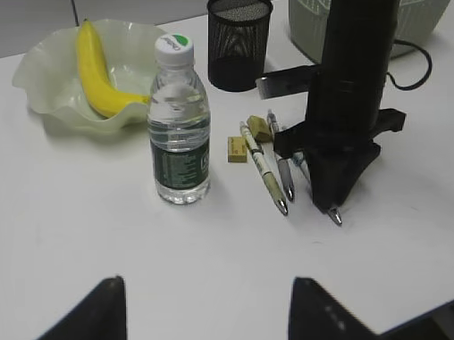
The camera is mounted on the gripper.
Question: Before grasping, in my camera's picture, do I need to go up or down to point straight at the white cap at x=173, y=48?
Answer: Up.

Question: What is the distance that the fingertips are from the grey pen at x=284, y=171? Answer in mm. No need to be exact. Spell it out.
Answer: Three hundred seventy millimetres.

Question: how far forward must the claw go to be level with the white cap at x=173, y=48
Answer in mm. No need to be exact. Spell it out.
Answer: Two hundred sixty millimetres.

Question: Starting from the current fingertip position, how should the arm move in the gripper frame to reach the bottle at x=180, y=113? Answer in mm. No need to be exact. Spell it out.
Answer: Left by nineteen millimetres / up by four millimetres / forward by two hundred seventy millimetres.

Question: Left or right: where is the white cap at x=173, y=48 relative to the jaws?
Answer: Left.

